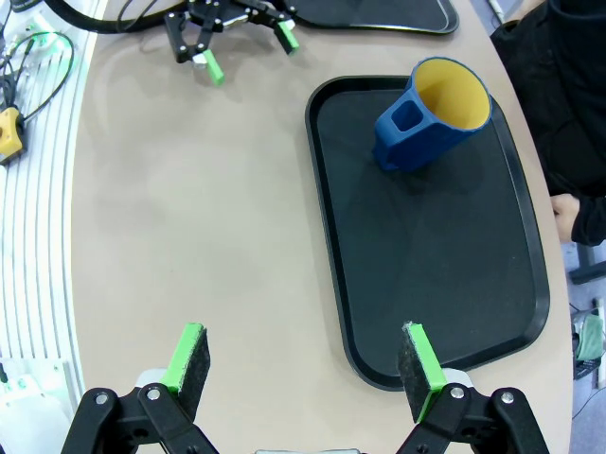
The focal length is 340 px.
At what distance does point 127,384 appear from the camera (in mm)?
297

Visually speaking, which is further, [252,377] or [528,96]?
[528,96]

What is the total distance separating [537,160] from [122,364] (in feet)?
1.881

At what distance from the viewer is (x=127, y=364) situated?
0.302 m

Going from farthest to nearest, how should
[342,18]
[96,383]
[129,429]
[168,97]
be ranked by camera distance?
[342,18] → [168,97] → [96,383] → [129,429]

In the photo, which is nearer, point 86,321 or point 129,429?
point 129,429

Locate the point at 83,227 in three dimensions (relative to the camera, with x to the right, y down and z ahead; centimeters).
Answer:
(-24.4, -0.7, 32.3)

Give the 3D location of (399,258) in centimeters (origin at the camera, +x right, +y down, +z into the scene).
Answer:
(9.7, 2.6, 34.4)

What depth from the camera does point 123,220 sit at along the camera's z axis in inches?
12.95

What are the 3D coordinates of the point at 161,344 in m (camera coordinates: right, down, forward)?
(-0.144, 0.111, 0.309)

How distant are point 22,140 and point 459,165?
715 millimetres

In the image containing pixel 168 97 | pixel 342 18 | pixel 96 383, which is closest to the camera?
pixel 96 383

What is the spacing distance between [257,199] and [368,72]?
21.4 centimetres

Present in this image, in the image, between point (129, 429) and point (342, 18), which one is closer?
point (129, 429)

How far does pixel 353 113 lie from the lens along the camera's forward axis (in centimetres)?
37.2

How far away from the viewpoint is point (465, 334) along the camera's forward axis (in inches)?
13.18

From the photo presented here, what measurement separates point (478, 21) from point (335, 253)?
46.6 centimetres

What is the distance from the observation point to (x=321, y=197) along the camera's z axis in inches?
13.33

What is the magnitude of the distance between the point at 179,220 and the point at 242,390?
0.182 metres

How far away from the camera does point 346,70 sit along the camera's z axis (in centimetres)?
38.7

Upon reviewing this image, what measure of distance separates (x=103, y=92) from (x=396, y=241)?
0.397 metres

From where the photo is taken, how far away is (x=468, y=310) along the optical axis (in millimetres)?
340

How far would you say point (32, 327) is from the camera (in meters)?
0.417
